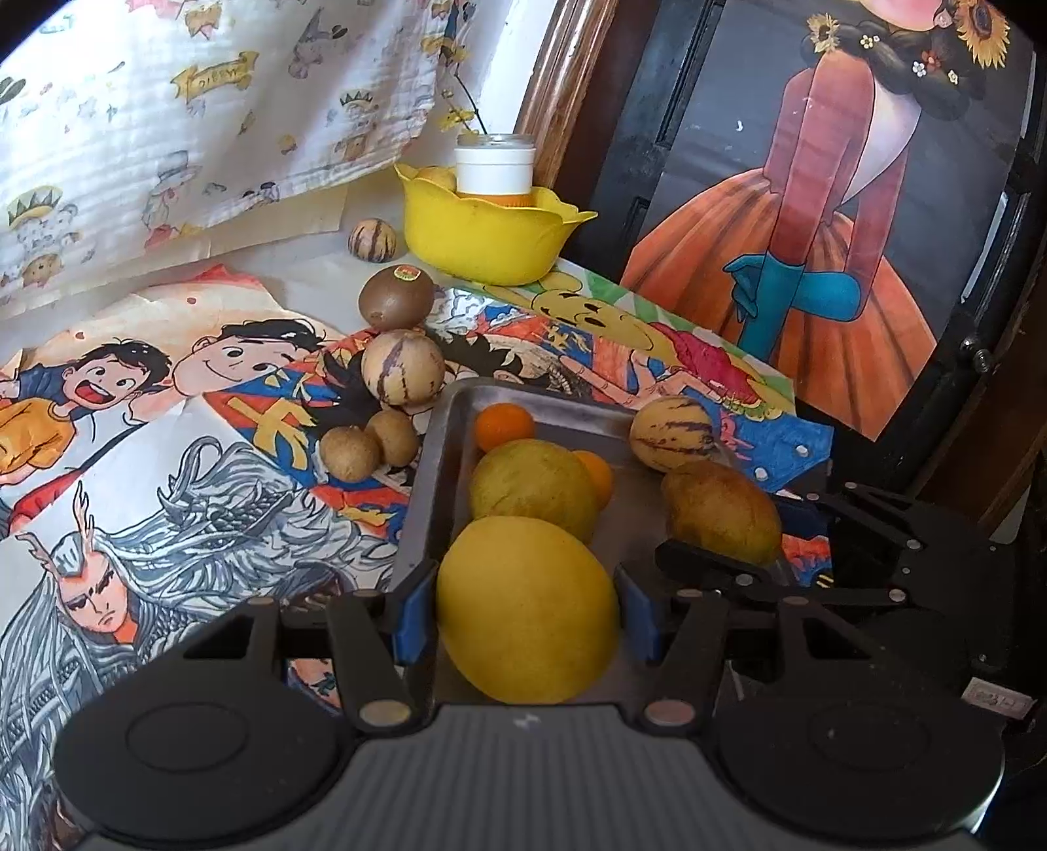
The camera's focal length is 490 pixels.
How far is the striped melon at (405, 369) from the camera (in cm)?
28.8
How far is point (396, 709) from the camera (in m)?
0.058
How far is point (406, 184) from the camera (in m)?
0.422
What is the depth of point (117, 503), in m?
0.156
